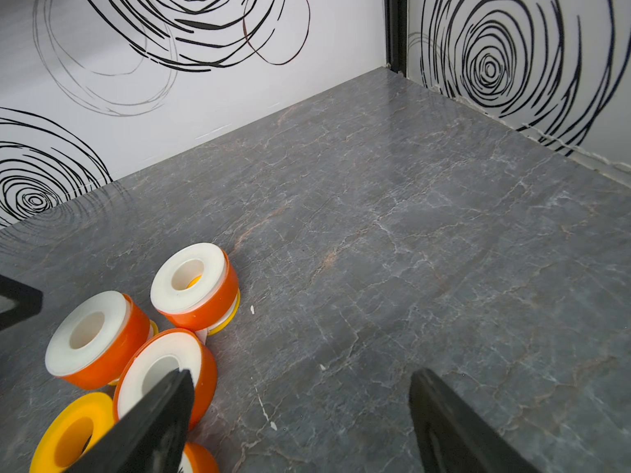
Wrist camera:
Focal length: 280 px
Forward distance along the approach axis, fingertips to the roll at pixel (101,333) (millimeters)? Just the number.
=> 100
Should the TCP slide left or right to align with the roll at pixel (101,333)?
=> left
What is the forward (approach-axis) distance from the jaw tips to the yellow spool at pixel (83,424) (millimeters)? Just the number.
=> 59
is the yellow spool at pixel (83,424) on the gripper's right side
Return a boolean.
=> false
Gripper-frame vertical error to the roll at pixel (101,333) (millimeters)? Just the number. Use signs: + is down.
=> 85
